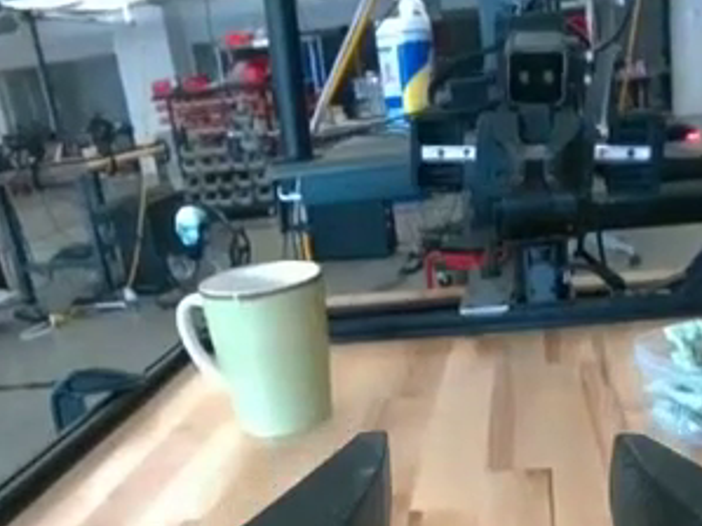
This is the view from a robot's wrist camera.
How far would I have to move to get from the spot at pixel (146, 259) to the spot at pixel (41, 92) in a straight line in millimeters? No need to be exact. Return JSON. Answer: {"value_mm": 1313}
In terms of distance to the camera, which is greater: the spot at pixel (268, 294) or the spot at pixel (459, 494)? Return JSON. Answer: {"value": "spot at pixel (268, 294)"}
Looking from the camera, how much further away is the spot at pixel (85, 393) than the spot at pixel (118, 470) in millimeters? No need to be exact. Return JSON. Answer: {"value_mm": 120}
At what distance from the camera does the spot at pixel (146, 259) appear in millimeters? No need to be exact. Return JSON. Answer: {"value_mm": 3713}
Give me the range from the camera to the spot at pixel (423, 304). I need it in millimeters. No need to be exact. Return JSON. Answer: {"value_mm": 733}
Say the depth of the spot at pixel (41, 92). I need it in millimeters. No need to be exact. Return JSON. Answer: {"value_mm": 4374}
